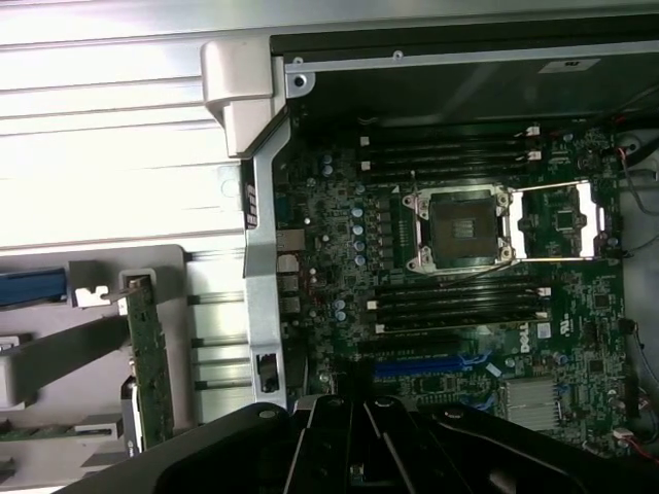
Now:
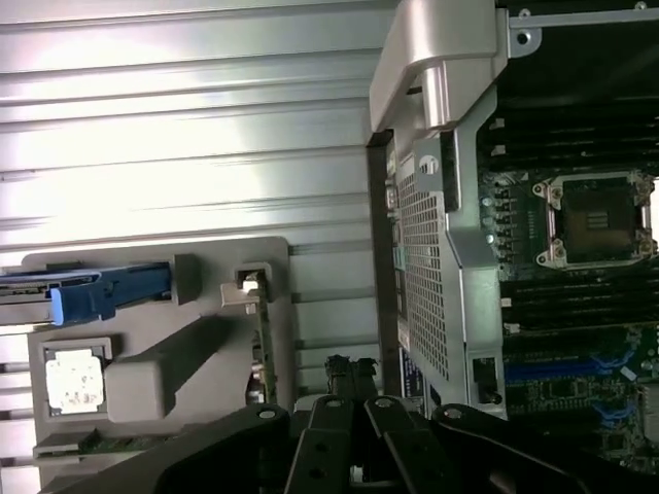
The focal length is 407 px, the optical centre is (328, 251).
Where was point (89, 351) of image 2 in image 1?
out of view
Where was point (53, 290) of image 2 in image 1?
out of view
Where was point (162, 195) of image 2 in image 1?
[70, 206]
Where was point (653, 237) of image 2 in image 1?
[512, 244]
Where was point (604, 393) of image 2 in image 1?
[472, 388]
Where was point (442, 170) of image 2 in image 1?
[243, 192]
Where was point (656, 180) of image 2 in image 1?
[515, 193]
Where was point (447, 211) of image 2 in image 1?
[248, 228]
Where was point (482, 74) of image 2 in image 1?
[263, 112]
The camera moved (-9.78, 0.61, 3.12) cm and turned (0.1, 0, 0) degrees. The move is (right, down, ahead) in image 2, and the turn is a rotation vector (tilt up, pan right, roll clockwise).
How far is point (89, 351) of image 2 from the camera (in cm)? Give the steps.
Match in image 1: out of view, so can't triangulate
Estimated depth ≈ 31.7 cm
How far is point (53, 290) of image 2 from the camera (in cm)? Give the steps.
Match in image 1: out of view, so can't triangulate
Estimated depth ≈ 17.2 cm
